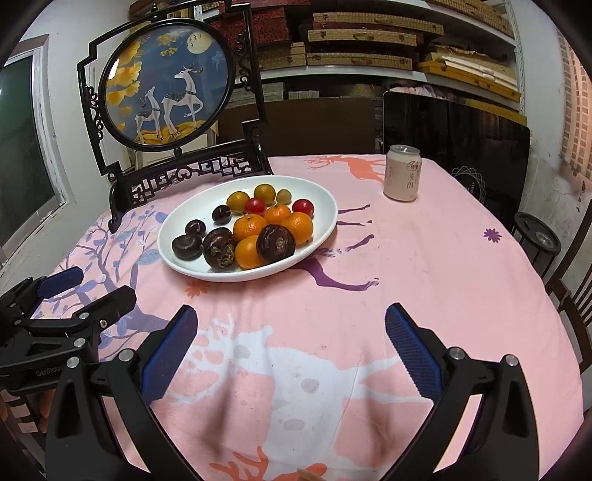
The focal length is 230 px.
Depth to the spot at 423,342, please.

Approximately 2.9 inches

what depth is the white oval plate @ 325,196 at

Approximately 12.9 inches

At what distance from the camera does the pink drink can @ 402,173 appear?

Approximately 13.0 inches

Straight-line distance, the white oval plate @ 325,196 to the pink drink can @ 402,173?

Approximately 5.4 inches

